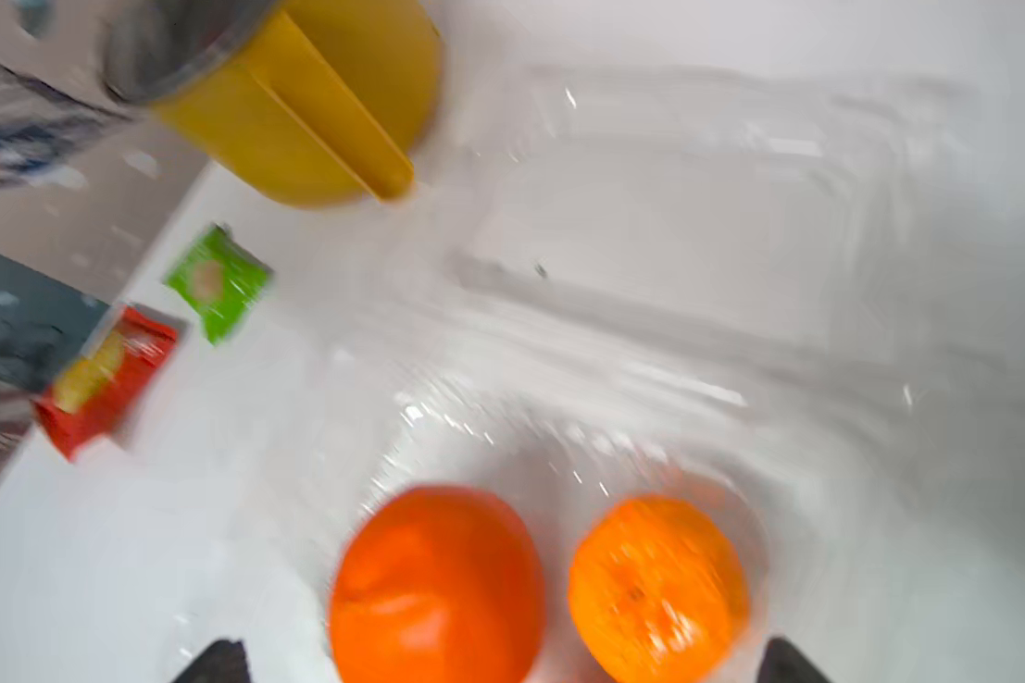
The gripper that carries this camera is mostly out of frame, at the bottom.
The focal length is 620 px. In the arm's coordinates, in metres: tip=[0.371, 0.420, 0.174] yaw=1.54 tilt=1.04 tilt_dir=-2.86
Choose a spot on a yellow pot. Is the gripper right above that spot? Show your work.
Yellow pot: at (271, 39)
Going straight down, the gripper lands at: (684, 680)
Gap right in the picture ≈ -0.132 m
Gap up in the picture ≈ 0.237 m
Picture right, in the arm's axes = (cos(yaw), sin(yaw)) = (cos(1.54), sin(1.54)) = (0.031, 1.000)
Picture up, in the arm's axes = (-sin(yaw), cos(yaw)) = (-1.000, 0.031)
Move = gap right * picture right + gap up * picture up = -0.132 * (0.031, 1.000) + 0.237 * (-1.000, 0.031) = (-0.241, -0.125) m
Target = tip + move = (0.371, 0.420) + (-0.241, -0.125) = (0.130, 0.295) m
Length of the move = sqrt((-0.241)^2 + (-0.125)^2) = 0.271 m
Lined up (within 0.02 m)? 0.271 >= 0.02, so no
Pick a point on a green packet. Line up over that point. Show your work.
Green packet: at (221, 279)
Going straight down, the gripper lands at: (684, 680)
Gap right in the picture ≈ -0.275 m
Gap up in the picture ≈ 0.215 m
Picture right, in the arm's axes = (cos(yaw), sin(yaw)) = (cos(1.54), sin(1.54)) = (0.031, 1.000)
Picture up, in the arm's axes = (-sin(yaw), cos(yaw)) = (-1.000, 0.031)
Move = gap right * picture right + gap up * picture up = -0.275 * (0.031, 1.000) + 0.215 * (-1.000, 0.031) = (-0.224, -0.268) m
Target = tip + move = (0.371, 0.420) + (-0.224, -0.268) = (0.147, 0.152) m
Length of the move = sqrt((-0.224)^2 + (-0.268)^2) = 0.349 m
Lined up before the move (within 0.02 m)? 0.349 >= 0.02, so no
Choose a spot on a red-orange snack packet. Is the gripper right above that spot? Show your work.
Red-orange snack packet: at (98, 386)
Going straight down, the gripper lands at: (684, 680)
Gap right in the picture ≈ -0.353 m
Gap up in the picture ≈ 0.153 m
Picture right, in the arm's axes = (cos(yaw), sin(yaw)) = (cos(1.54), sin(1.54)) = (0.031, 1.000)
Picture up, in the arm's axes = (-sin(yaw), cos(yaw)) = (-1.000, 0.031)
Move = gap right * picture right + gap up * picture up = -0.353 * (0.031, 1.000) + 0.153 * (-1.000, 0.031) = (-0.164, -0.348) m
Target = tip + move = (0.371, 0.420) + (-0.164, -0.348) = (0.207, 0.072) m
Length of the move = sqrt((-0.164)^2 + (-0.348)^2) = 0.385 m
Lined up (within 0.02 m)? 0.385 >= 0.02, so no
